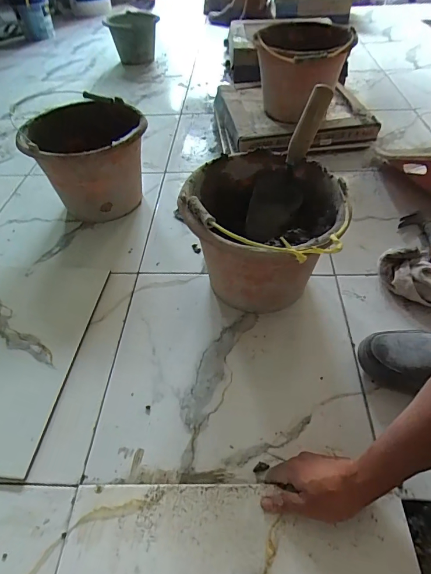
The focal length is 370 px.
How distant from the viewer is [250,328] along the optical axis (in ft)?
2.152

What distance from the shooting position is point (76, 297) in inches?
28.22

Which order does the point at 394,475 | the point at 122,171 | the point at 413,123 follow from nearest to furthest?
1. the point at 394,475
2. the point at 122,171
3. the point at 413,123

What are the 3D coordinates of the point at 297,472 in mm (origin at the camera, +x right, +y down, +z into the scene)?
(95, 214, 425)

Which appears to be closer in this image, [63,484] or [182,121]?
[63,484]

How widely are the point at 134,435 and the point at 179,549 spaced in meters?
0.160

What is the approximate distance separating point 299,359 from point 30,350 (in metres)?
0.456

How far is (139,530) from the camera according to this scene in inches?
17.32

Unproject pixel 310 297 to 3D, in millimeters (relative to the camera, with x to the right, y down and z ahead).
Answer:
(177, 20, 688)

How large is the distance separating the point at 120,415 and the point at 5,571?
0.212 metres

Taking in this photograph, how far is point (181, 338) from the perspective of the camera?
647 millimetres

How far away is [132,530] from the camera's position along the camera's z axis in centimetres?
44.1

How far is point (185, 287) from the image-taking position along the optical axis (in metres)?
0.731

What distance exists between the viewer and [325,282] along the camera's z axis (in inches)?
28.88

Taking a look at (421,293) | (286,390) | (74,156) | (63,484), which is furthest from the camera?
(74,156)

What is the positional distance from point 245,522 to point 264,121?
100.3 centimetres

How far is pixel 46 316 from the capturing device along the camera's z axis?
0.682m

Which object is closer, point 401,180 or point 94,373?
point 94,373

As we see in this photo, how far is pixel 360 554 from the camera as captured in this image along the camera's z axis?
39.6 cm

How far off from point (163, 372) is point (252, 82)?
1.153m

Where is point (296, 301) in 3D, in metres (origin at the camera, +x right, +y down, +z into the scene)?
(0.146, 0.027, 0.668)

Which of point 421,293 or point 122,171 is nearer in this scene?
point 421,293

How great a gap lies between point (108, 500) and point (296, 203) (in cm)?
55.7
